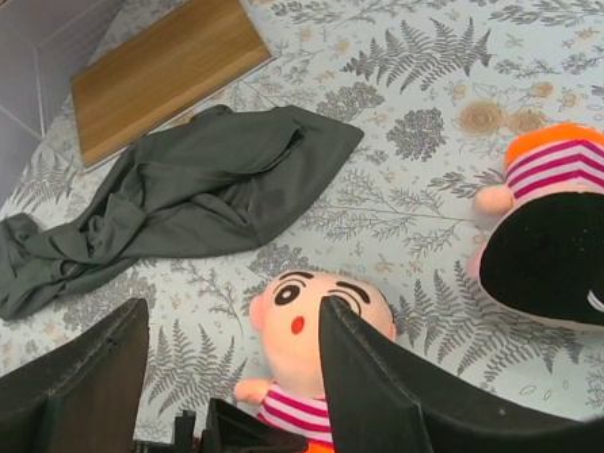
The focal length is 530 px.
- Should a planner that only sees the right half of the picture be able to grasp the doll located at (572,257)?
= yes
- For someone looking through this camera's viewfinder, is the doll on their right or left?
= right
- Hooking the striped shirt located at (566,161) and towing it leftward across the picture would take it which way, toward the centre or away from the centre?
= toward the centre
